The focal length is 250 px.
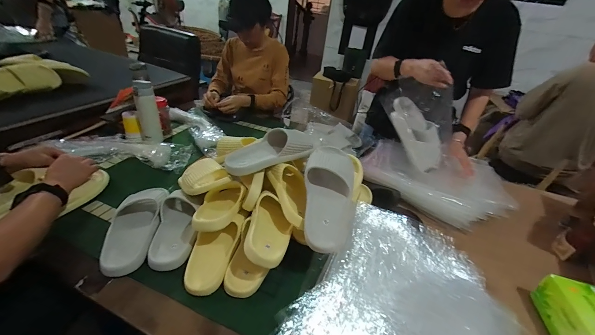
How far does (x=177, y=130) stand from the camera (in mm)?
1001

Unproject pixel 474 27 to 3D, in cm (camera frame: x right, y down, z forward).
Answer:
(58.4, -46.2, 82.6)

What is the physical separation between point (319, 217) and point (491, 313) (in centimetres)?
37.9

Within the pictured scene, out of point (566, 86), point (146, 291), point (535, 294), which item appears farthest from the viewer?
point (566, 86)

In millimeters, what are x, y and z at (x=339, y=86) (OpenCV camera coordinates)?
(376, -723, 2234)

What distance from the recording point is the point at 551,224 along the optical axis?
72.6 cm

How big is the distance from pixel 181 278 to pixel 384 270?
0.418 metres

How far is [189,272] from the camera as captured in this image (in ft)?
1.618

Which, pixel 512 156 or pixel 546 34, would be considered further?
pixel 546 34

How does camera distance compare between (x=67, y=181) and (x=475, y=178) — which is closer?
(x=67, y=181)

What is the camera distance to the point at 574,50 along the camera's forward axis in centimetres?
183.1

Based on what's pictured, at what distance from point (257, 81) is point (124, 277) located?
102.8 cm

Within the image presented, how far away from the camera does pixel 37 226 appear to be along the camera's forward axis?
0.500 m

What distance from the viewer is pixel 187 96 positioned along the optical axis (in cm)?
126.1

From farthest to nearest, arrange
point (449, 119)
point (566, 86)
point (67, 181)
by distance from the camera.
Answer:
point (566, 86)
point (449, 119)
point (67, 181)

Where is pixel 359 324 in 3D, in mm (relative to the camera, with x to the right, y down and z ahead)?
(111, 282, 449)

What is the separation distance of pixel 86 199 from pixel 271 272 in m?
0.512

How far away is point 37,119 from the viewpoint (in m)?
0.761

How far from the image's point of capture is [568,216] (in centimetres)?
77.0

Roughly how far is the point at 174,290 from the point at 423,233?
1.887ft

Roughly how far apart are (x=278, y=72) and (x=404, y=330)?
1116mm

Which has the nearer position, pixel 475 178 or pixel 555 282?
pixel 555 282

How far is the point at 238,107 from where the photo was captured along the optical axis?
1.114 meters
